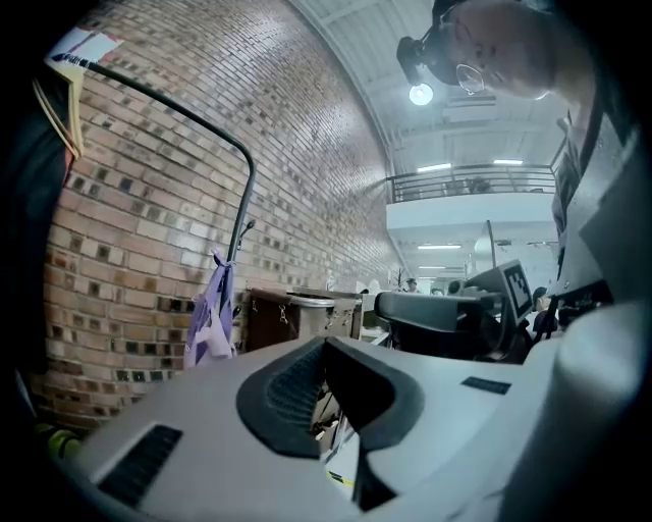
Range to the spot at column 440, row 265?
Maybe 497.8cm.
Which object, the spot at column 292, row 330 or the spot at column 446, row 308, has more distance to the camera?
I think the spot at column 292, row 330.
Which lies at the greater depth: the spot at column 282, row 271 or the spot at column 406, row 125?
The spot at column 406, row 125 is more distant.
